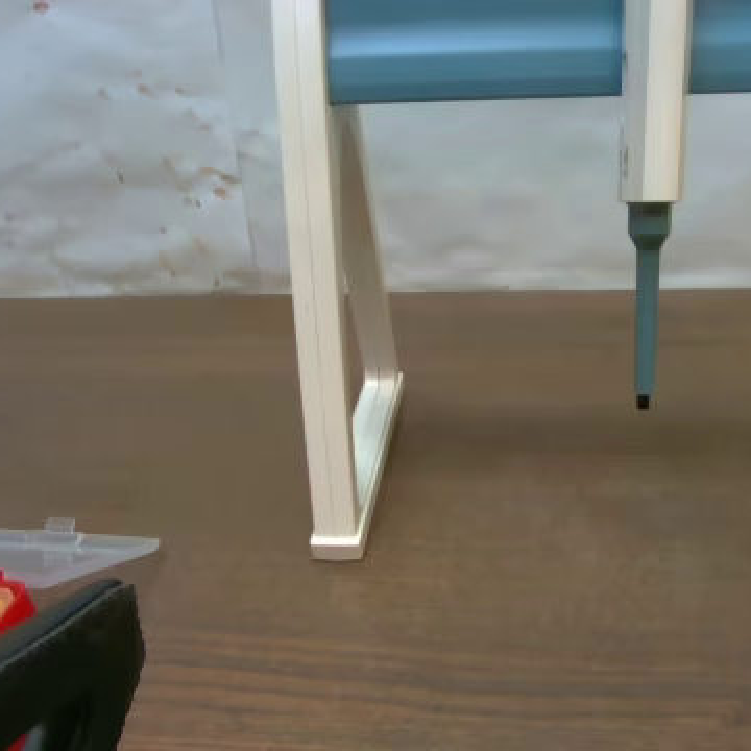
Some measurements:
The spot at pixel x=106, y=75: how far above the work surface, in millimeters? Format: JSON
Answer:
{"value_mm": 192}
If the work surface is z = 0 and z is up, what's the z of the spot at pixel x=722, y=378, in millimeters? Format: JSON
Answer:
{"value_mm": 0}
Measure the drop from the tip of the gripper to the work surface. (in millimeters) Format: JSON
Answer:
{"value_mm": 174}
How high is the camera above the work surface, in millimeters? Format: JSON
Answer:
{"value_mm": 251}
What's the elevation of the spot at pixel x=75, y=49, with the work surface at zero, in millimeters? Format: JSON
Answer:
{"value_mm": 212}
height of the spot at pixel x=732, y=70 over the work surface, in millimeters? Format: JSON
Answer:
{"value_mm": 215}
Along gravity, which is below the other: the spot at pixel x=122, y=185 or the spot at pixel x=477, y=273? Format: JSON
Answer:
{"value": "spot at pixel x=477, y=273"}
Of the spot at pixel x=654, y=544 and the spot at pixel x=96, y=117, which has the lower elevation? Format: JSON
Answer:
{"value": "spot at pixel x=654, y=544"}
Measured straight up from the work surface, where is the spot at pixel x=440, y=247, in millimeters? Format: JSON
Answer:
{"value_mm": 40}
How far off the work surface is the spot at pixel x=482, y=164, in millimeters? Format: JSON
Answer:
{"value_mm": 111}
